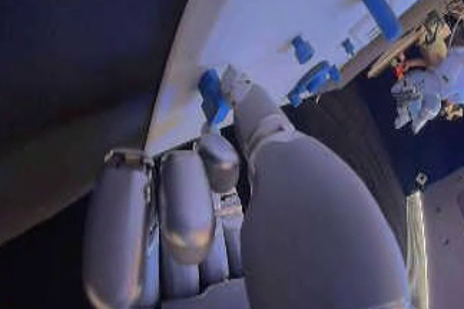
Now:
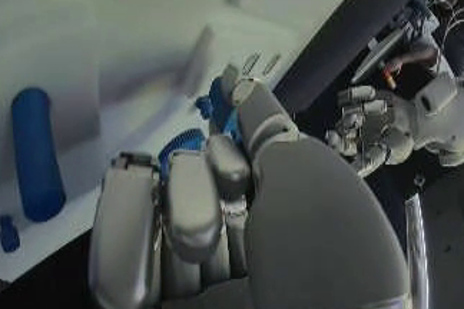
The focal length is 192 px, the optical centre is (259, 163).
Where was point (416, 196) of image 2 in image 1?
[417, 193]
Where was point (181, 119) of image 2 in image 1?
[332, 50]
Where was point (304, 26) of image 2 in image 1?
hidden
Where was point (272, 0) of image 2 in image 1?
[397, 3]
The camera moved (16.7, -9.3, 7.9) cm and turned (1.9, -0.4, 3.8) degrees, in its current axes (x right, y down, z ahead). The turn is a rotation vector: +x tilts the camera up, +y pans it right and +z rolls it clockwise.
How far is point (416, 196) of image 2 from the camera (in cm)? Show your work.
Match in image 1: (417, 193)
Lens distortion: too large to triangulate
Depth by eye ~ 219.8 cm
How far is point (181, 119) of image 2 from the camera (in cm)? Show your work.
Match in image 1: (332, 50)
Lens distortion: too large to triangulate
Depth by eye ~ 16.6 cm
